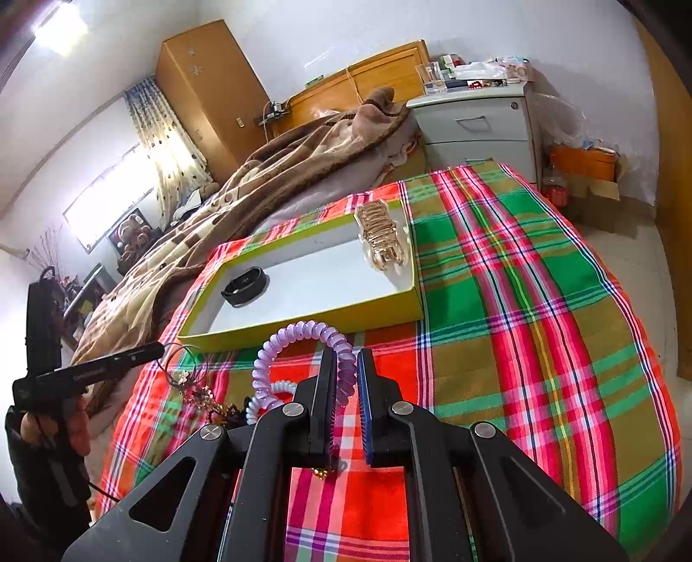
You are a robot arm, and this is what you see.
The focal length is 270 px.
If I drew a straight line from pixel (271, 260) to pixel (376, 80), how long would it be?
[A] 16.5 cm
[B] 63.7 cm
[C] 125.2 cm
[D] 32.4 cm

C

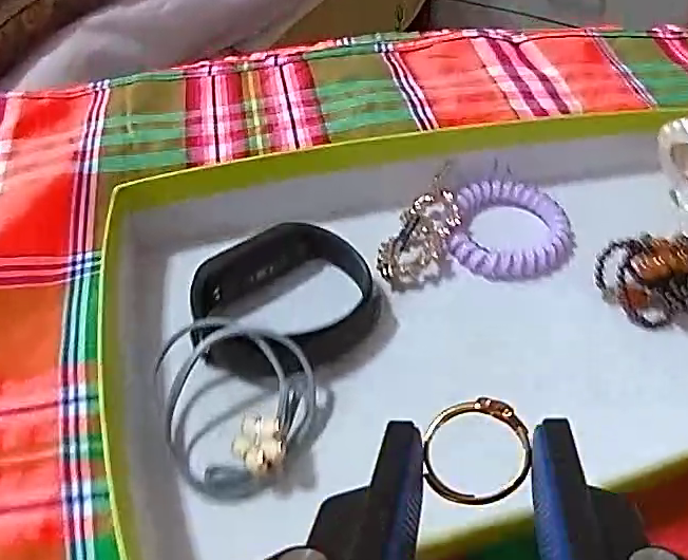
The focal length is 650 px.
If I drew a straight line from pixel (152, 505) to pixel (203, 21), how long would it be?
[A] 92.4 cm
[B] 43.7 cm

B

